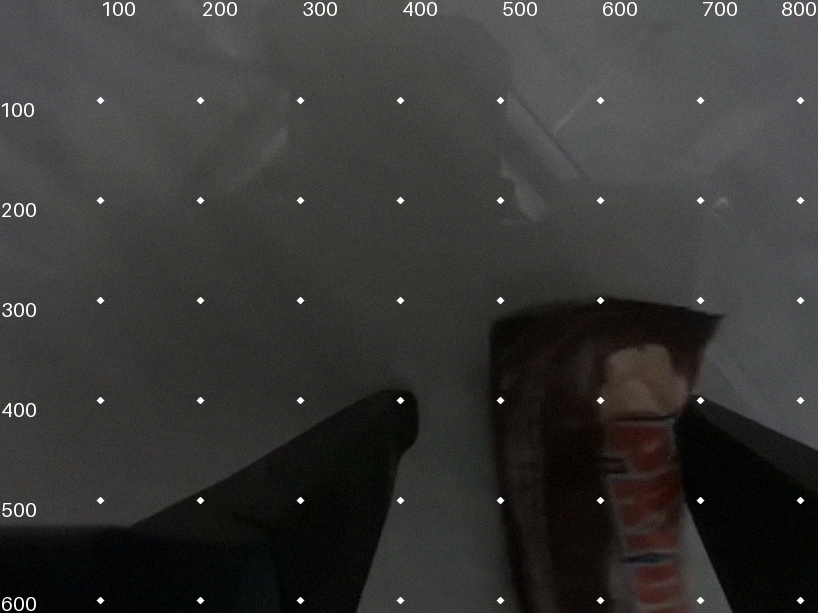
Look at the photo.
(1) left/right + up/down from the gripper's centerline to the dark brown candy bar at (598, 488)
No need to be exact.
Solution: 8 millimetres right / 4 millimetres down
